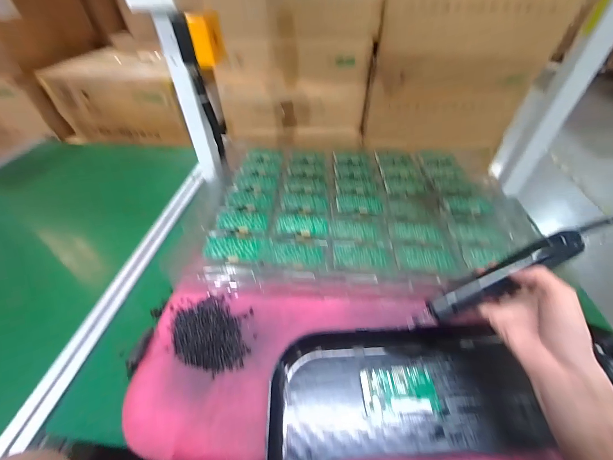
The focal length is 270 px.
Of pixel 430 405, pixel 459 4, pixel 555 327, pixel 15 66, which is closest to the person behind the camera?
pixel 555 327

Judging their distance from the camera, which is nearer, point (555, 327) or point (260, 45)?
point (555, 327)

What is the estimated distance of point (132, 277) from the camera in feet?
1.723

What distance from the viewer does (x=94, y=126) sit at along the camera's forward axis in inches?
43.23

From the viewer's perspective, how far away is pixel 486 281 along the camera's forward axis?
1.084 feet

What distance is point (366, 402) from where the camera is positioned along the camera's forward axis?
13.83 inches

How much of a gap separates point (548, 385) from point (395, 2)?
3.251ft

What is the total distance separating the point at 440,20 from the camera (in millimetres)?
816

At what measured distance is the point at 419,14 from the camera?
815mm

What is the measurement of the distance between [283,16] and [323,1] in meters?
0.128

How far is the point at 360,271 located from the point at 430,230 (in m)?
0.186

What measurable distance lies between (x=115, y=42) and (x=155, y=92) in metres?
0.755

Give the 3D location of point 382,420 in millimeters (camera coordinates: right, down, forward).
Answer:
(94, 237, 338)

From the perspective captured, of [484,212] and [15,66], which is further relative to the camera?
[15,66]

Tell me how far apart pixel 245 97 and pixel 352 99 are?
0.392 m

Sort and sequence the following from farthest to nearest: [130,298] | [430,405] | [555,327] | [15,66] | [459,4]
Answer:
[15,66] → [459,4] → [130,298] → [430,405] → [555,327]

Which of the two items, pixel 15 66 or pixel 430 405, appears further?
pixel 15 66

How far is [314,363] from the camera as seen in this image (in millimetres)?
391

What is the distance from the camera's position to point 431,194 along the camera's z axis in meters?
0.597

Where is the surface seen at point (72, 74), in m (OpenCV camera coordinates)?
(-0.870, -0.576, 1.011)

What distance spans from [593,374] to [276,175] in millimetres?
588

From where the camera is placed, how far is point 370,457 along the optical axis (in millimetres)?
315

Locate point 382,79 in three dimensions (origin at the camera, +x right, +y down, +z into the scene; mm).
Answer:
(263, -522, 943)
